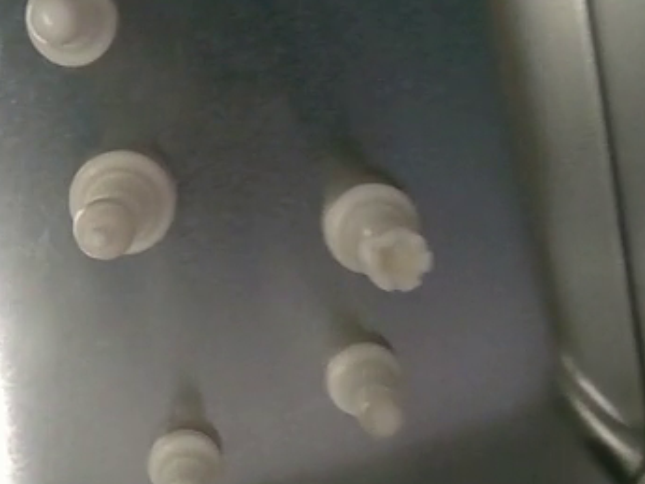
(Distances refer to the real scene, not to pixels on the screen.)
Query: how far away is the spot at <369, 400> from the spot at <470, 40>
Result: 7.1 cm
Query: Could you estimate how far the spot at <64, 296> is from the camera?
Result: 15.9 cm
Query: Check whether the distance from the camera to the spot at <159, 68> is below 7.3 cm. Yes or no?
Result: No
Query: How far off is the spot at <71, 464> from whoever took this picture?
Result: 16.8 cm
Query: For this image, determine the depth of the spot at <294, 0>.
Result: 15.3 cm
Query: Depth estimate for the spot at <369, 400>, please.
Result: 15.5 cm
